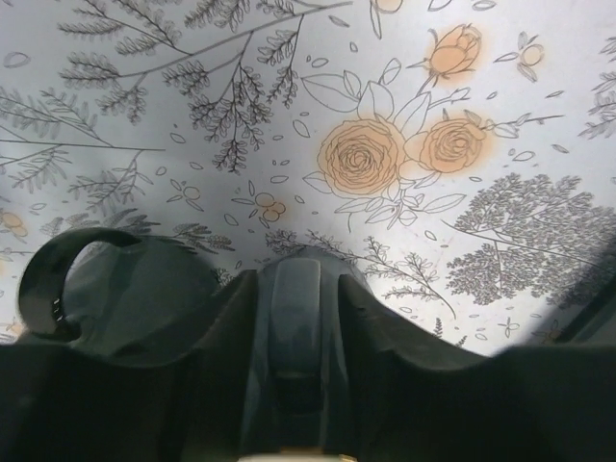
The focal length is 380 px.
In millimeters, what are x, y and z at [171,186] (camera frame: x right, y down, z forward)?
(-64, -24, 188)

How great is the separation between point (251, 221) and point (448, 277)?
11.7 centimetres

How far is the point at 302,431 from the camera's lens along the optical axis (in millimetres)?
114

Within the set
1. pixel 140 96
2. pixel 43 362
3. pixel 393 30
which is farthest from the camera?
pixel 140 96

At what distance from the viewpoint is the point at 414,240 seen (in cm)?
20.2

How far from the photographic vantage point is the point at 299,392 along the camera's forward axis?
0.110m

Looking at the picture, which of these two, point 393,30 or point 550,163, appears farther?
point 550,163

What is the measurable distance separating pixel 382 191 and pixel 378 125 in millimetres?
33

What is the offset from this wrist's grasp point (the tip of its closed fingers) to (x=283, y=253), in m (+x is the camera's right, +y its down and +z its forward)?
(-0.008, -0.007, 0.062)

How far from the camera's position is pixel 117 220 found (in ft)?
0.665

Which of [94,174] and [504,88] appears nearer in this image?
[504,88]

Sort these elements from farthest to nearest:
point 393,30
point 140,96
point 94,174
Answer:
1. point 94,174
2. point 140,96
3. point 393,30

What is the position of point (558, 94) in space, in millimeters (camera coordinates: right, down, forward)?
(105, -57, 152)

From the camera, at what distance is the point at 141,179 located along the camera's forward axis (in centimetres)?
18.6

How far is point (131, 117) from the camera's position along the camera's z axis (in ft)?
0.547

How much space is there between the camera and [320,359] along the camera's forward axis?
0.108 m

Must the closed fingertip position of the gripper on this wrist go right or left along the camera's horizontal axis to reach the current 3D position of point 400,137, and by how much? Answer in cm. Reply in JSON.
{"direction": "right", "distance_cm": 4.6}

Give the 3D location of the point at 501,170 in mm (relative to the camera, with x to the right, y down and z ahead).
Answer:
(94, -30, 174)

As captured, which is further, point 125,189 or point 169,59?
point 125,189

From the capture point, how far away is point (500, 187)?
180mm

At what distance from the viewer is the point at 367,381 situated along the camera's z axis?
82mm

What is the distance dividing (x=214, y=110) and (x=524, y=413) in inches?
6.25

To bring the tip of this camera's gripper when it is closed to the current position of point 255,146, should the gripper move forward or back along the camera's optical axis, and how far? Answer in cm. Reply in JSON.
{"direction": "forward", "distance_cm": 2.3}

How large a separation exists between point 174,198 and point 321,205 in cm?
7.5

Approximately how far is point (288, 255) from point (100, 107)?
116 millimetres

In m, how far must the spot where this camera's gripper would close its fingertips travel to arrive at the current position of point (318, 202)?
0.054

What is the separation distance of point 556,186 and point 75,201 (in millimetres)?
241
